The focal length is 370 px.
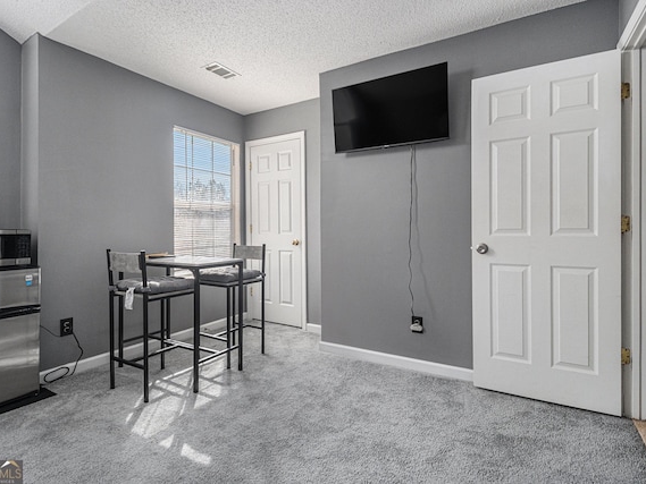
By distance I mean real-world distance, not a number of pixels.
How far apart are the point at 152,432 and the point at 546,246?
250 centimetres

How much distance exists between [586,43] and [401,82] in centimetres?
113

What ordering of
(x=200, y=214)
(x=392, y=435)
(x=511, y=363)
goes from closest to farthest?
(x=392, y=435) → (x=511, y=363) → (x=200, y=214)

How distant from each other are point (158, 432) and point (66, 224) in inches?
66.6

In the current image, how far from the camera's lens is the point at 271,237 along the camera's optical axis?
13.9ft

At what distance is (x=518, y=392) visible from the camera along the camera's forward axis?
7.89 ft

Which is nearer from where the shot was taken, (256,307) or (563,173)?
(563,173)

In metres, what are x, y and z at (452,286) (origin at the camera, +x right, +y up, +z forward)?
(0.94, -0.32, 2.73)

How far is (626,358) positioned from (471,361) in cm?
86

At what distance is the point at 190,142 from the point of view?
12.2 ft

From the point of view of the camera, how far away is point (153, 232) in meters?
3.32

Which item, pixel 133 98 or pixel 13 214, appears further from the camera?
pixel 133 98

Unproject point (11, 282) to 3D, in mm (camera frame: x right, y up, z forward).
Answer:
(-1888, -248, 2208)

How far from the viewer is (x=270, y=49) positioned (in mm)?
2847

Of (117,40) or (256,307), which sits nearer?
(117,40)

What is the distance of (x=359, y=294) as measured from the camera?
123 inches

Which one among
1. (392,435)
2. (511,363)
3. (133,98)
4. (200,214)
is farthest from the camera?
(200,214)

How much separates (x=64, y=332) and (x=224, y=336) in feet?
4.19

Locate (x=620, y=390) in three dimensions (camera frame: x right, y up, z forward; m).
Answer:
(1.69, -0.84, 2.15)

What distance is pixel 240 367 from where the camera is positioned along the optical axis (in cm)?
283

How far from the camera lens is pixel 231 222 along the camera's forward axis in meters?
4.28

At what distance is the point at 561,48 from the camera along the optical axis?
93.4 inches

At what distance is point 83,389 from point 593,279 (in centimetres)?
329
